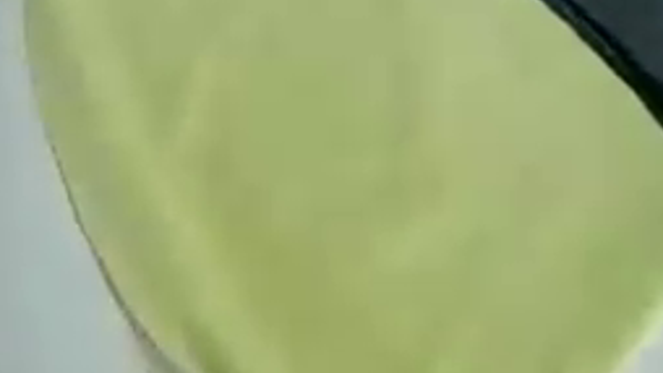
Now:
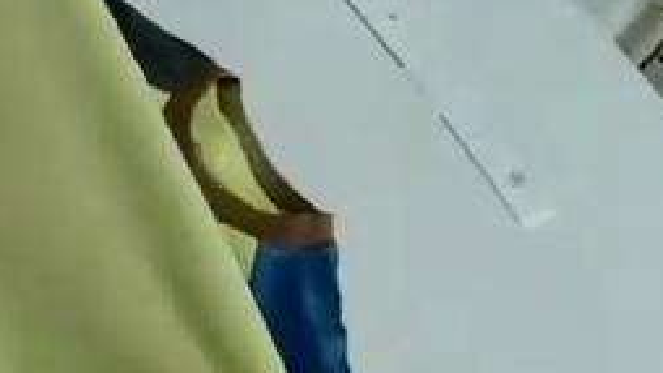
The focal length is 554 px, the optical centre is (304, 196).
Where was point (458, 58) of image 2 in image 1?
out of view
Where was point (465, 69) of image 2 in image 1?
out of view
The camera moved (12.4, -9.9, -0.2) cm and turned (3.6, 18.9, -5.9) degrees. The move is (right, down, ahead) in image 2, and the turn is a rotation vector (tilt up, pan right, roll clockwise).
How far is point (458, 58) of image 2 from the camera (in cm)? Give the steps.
Same point in image 1: out of view, so can't triangulate
Depth: about 52.5 cm
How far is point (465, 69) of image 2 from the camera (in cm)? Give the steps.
Same point in image 1: out of view, so can't triangulate
Depth: about 51.7 cm
